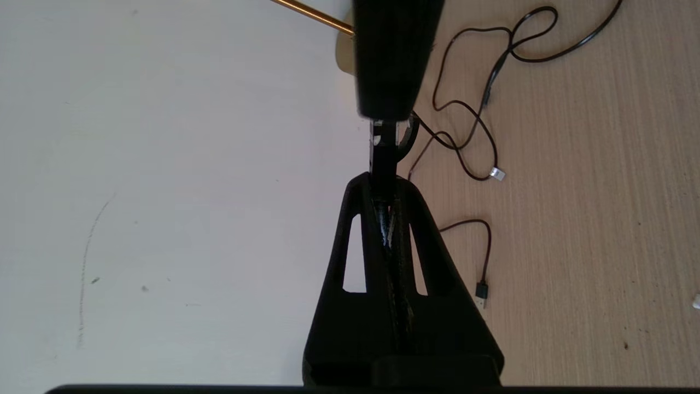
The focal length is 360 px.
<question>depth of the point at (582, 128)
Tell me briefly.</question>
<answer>Roughly 0.356 m.</answer>
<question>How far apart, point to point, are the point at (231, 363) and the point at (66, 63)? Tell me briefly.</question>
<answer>It's about 0.388 m.</answer>
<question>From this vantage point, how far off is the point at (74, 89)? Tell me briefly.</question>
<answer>Looks like 0.389 m.</answer>
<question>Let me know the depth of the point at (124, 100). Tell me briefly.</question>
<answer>It's roughly 0.415 m from the lens.</answer>
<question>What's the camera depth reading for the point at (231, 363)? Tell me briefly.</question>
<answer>It's roughly 0.436 m from the lens.</answer>
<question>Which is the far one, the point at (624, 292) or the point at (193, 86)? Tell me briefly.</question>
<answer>The point at (193, 86).</answer>
